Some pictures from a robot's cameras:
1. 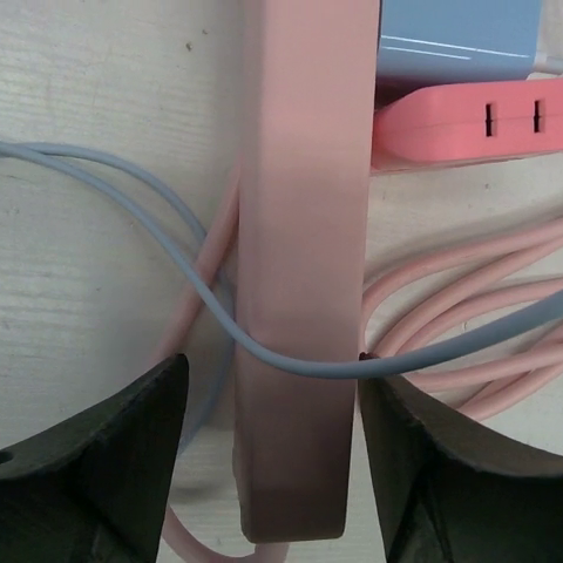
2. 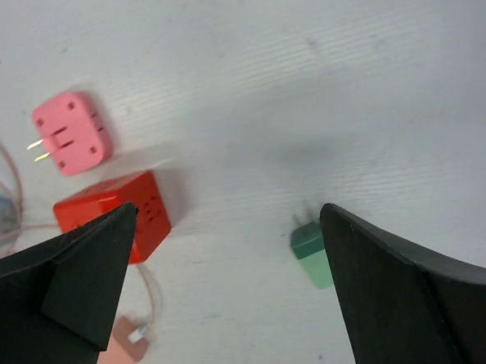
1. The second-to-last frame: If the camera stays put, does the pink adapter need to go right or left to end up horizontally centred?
left
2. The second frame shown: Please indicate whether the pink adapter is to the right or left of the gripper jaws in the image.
left
